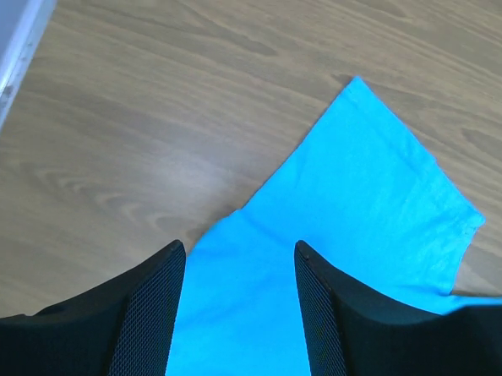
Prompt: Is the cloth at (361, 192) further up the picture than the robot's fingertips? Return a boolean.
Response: True.

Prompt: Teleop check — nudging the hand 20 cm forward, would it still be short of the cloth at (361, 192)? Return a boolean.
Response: false

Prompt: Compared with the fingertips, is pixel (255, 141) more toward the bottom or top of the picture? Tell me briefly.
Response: Pixel (255, 141) is closer to the top edge than the fingertips.

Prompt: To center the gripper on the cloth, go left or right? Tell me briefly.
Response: Right.

